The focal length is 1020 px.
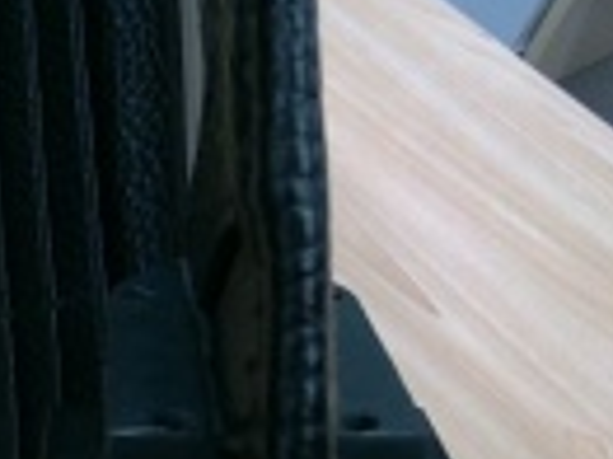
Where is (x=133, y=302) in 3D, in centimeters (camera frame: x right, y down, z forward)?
(-1.9, 0.8, 11.1)

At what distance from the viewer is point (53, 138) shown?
13.8 centimetres

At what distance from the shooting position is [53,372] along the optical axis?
5.25 inches

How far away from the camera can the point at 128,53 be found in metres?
0.133

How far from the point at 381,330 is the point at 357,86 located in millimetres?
152

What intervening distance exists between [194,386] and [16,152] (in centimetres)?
7.0

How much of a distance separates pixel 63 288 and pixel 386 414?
0.065 meters

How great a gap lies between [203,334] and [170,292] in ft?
0.072

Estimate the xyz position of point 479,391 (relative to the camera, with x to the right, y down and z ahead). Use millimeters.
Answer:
(61, 60, 385)

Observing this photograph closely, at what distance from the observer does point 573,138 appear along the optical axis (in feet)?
1.723

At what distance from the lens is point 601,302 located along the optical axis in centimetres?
44.3

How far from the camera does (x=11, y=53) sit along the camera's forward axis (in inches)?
5.76

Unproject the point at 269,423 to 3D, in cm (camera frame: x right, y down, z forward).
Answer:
(-0.3, 1.4, 7.5)

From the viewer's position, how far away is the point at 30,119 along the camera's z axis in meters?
0.142

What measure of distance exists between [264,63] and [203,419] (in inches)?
1.13

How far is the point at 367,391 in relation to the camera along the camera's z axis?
87mm

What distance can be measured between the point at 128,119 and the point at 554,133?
417 mm

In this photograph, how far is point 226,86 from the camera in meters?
0.084
